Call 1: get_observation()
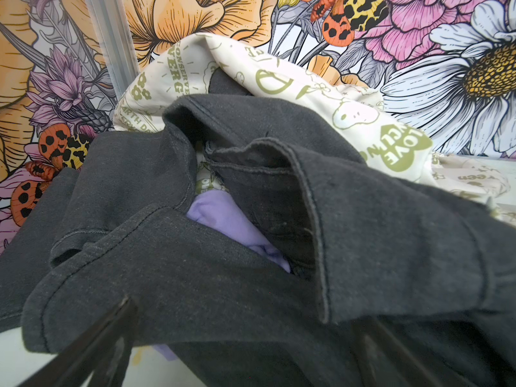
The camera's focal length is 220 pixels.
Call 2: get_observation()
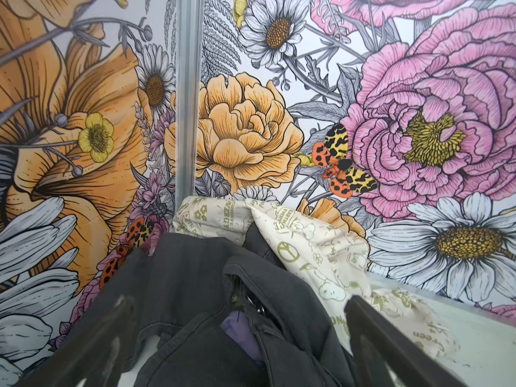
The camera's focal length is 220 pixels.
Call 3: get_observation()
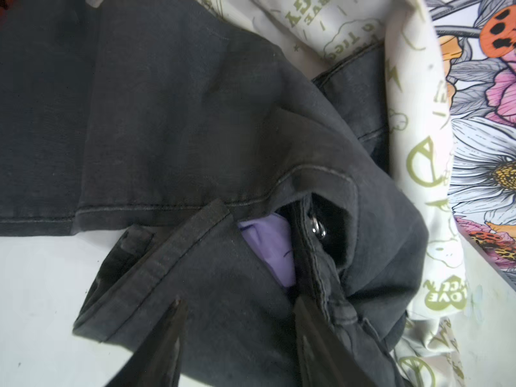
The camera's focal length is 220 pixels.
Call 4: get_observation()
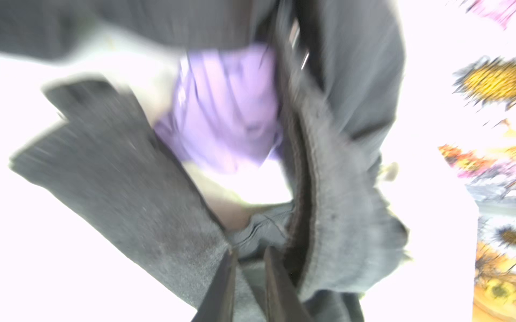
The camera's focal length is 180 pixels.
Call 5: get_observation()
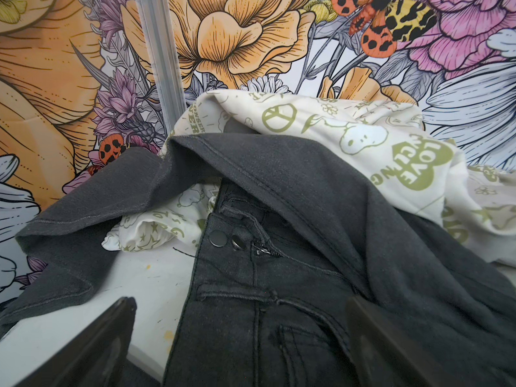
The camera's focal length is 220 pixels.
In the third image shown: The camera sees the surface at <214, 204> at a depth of 5.9 inches.
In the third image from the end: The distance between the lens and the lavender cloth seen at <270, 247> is 6.5 inches.
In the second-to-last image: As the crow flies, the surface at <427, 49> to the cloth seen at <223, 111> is 17.5 inches.
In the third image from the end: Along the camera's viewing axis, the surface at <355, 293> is 7.5 inches out.
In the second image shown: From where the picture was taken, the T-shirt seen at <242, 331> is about 11.1 inches away.
